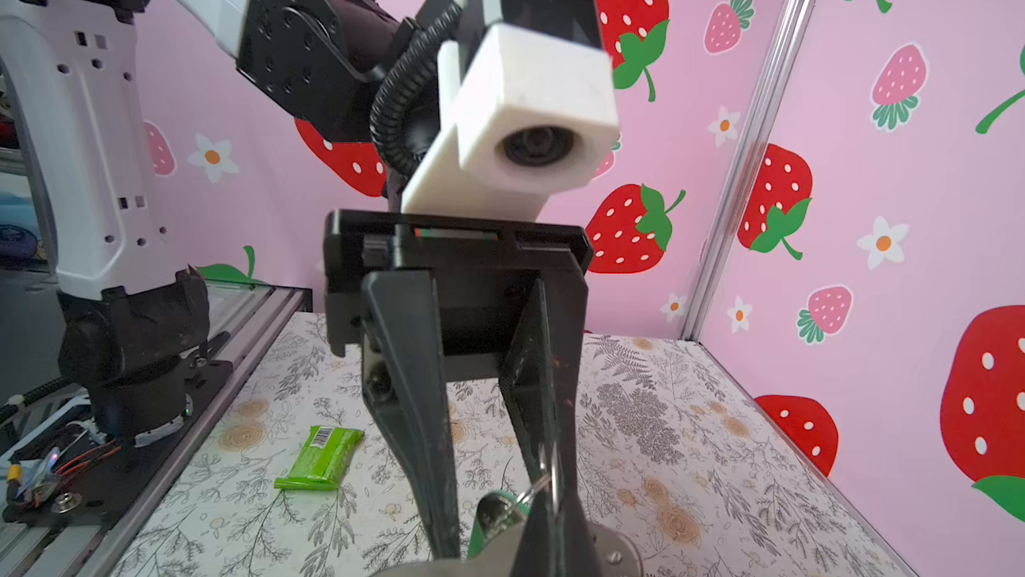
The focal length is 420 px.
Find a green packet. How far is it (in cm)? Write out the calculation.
Location: (331, 443)
Edges: (301, 450), (344, 472)
Size in the image = √((344 − 301)² + (472 − 450)²) = 48 px
Physical size ≈ 4.9 cm
Distance = focal length × physical size / size in the image = 420 × 4.9 / 48 = 42.9 cm
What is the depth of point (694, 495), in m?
0.47
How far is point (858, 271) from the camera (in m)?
0.57
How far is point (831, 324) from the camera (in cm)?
59.4
